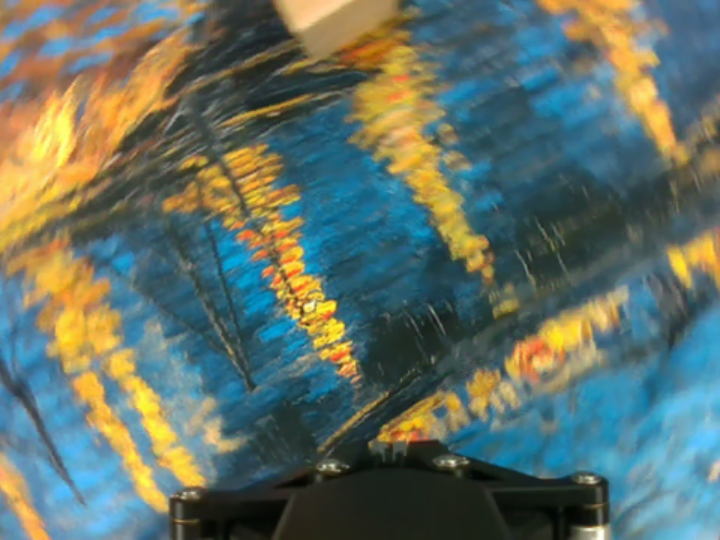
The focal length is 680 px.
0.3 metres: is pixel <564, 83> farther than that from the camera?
yes
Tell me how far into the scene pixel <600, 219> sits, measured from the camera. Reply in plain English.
From where the picture was taken, pixel <600, 219> is about 0.410 metres away.
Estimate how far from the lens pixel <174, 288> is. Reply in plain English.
Pixel <174, 288> is at a depth of 0.463 metres.
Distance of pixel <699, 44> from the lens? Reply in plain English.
Seen from the camera, pixel <699, 44> lies at a depth of 0.390 metres.
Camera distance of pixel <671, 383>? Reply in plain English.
Pixel <671, 383> has a depth from the camera of 0.414 metres.
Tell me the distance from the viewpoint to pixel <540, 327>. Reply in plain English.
The photo places pixel <540, 327> at a depth of 0.424 metres.
